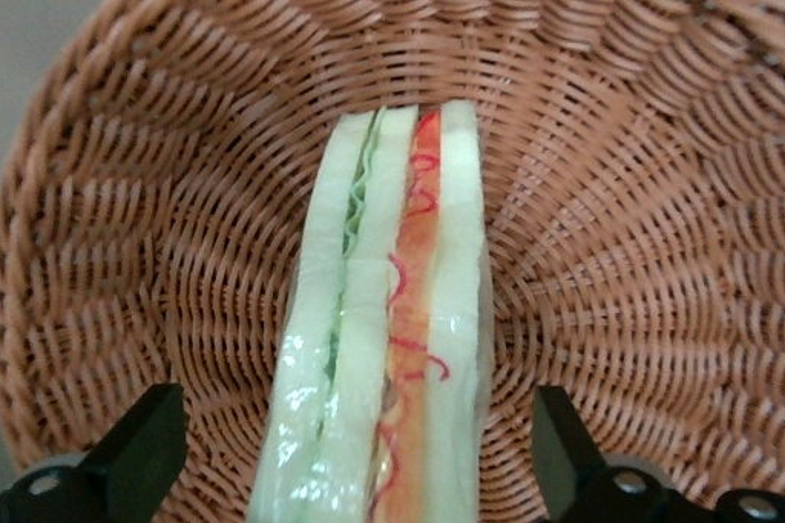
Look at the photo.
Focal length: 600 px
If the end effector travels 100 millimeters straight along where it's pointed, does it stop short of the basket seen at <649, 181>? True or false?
false
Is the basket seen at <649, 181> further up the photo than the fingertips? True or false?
True.
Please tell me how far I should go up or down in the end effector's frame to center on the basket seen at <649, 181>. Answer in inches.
Move the gripper 2.1 inches up.
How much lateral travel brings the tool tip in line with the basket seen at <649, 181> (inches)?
My estimate is 3.8 inches to the right.
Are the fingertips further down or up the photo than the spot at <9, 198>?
In the photo, the fingertips appear further down.
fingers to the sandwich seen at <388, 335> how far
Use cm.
2.8 centimeters away.
